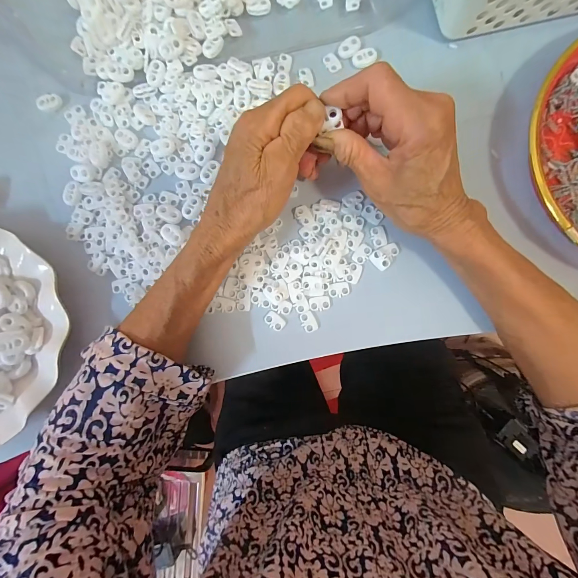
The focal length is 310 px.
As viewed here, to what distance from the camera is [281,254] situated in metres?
0.270

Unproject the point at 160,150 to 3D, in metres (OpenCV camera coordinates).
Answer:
(-0.116, -0.125, 0.276)

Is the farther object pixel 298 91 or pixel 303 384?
pixel 303 384

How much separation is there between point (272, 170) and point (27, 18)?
31.7 cm

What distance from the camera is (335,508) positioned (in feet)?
0.938

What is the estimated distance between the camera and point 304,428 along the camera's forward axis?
45.9cm

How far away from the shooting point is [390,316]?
0.267 meters

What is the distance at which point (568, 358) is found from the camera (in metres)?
0.214

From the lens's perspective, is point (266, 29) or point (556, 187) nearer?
point (556, 187)

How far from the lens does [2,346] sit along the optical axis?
24.0 cm

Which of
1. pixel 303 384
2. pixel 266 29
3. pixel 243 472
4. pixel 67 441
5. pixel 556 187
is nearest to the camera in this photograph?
pixel 67 441

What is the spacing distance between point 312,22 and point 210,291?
27.1 cm

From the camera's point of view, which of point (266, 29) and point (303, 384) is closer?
point (266, 29)

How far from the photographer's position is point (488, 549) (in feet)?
0.800

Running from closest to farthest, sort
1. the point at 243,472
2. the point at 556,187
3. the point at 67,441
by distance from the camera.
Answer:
the point at 67,441 < the point at 556,187 < the point at 243,472

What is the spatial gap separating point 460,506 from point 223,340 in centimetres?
26.8

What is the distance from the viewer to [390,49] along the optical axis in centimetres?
28.2

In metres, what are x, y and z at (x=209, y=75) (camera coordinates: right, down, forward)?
(-0.073, -0.195, 0.280)

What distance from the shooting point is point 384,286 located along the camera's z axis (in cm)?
26.8

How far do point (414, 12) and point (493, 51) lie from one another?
0.080m

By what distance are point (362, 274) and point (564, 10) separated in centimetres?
28.0

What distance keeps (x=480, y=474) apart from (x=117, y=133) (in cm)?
58.4

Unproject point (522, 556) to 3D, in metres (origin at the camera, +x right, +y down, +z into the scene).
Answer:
(0.171, 0.196, 0.224)
